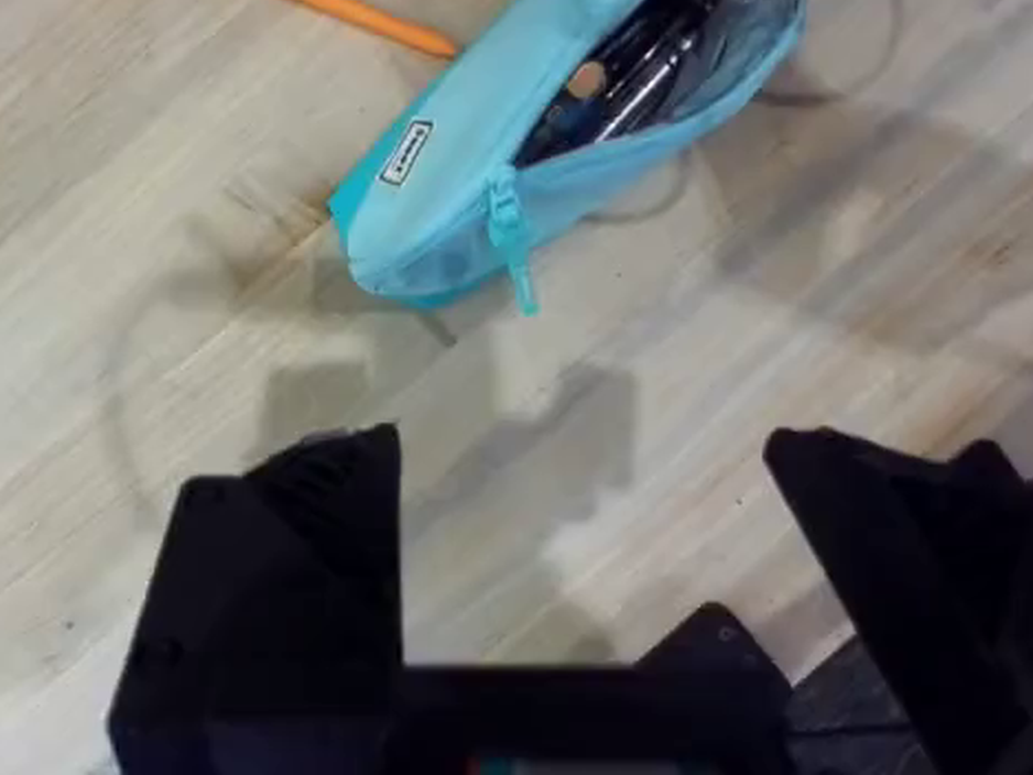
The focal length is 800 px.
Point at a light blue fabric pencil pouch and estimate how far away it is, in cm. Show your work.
Pixel: (446, 212)
Endpoints: (482, 35), (629, 184)
Span in the image = sqrt((629 - 482)**2 + (184 - 35)**2) = 209 px
Actual span ~ 9.0 cm
Depth = focal length * actual span / span in the image = 800 * 9.0 / 209 = 34.4 cm
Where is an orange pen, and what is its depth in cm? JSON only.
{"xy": [357, 14], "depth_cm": 39.7}
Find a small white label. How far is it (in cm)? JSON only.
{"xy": [397, 170], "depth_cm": 35.8}
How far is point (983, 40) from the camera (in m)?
0.43
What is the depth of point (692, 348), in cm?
42.9
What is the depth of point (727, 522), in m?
0.44
